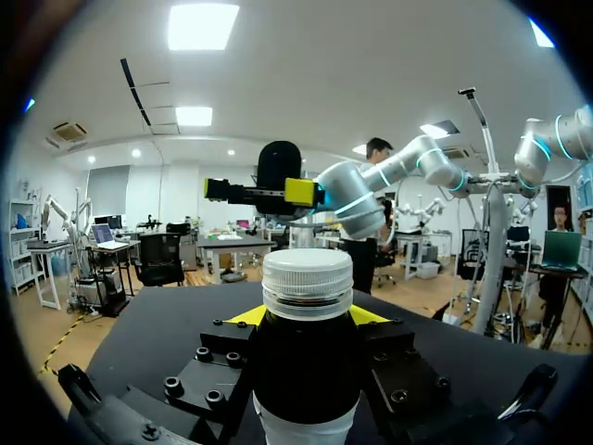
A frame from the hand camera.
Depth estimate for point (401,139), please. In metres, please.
2.71 m
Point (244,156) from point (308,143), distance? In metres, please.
1.15 m
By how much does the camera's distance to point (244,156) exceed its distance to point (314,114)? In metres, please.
1.04 m
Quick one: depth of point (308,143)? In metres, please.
3.05 m
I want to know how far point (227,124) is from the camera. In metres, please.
2.21 m
